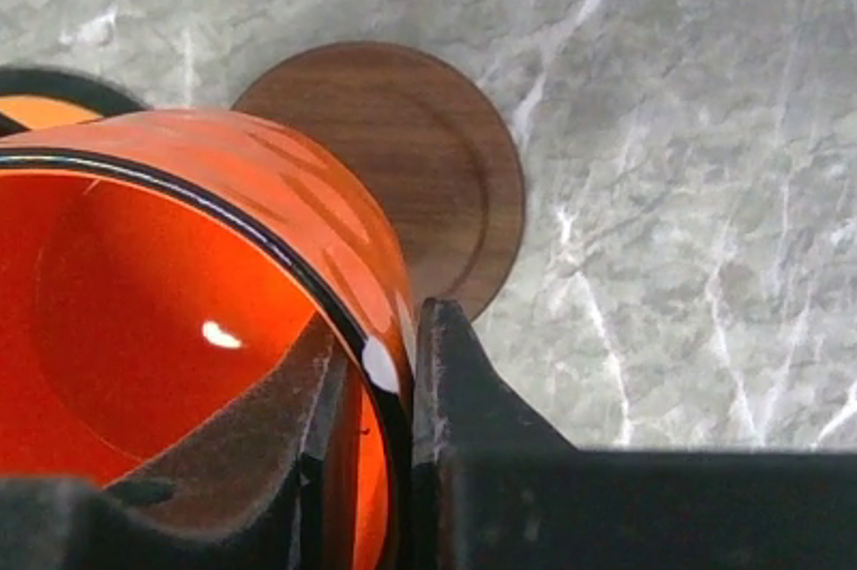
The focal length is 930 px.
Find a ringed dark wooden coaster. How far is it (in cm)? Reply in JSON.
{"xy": [388, 108], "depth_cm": 25.7}
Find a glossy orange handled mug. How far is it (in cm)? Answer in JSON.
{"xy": [22, 301], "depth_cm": 16.2}
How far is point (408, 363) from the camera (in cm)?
12.5
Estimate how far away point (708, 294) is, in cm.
27.0
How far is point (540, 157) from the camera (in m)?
0.264
